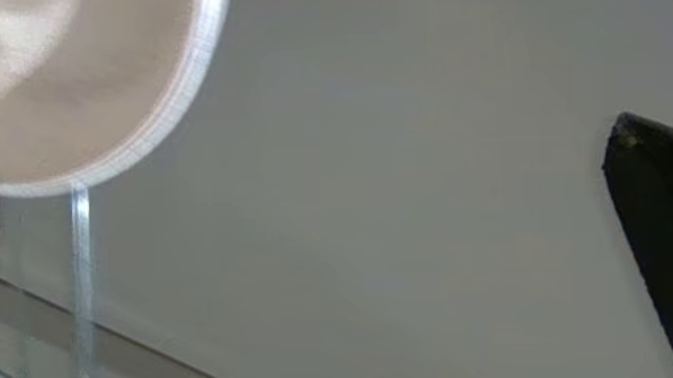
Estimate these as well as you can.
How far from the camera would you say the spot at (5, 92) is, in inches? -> 9.8 in
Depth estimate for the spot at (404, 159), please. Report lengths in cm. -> 34.4 cm
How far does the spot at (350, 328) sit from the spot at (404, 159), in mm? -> 89 mm
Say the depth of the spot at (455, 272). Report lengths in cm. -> 35.1 cm
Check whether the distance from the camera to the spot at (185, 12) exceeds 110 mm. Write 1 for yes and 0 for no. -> 1
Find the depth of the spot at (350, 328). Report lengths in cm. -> 38.8 cm
